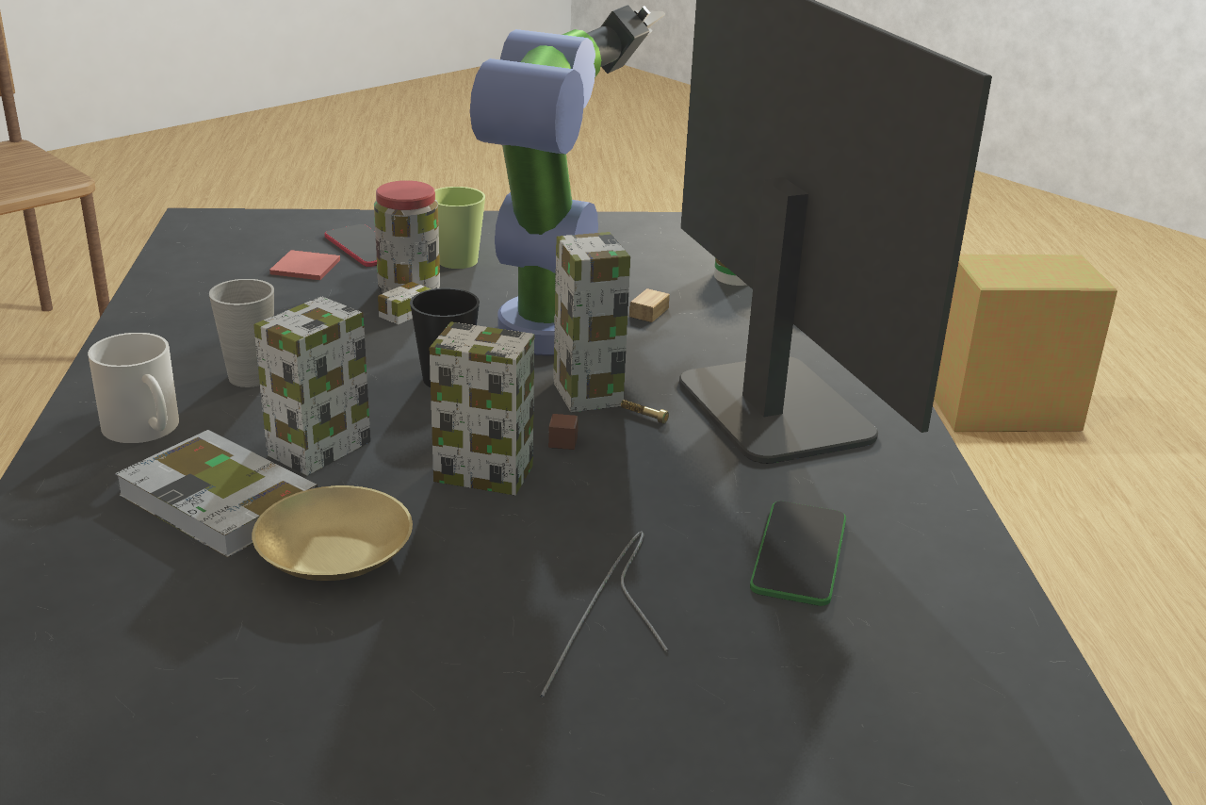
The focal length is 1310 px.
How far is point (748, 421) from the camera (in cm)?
150.8
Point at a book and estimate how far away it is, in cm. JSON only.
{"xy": [209, 489], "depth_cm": 131.3}
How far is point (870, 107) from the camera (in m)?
1.266
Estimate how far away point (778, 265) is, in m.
1.430
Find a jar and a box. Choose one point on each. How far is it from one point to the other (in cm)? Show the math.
Jar: at (406, 235), depth ≈ 173.8 cm
Box: at (591, 320), depth ≈ 148.1 cm
Offset across the image ≈ 28.0 cm
Depth offset = 173.8 - 148.1 = 25.7 cm
Distance = √(offset across the image² + depth offset²) = √(28.0² + 25.7²) = 38.0 cm
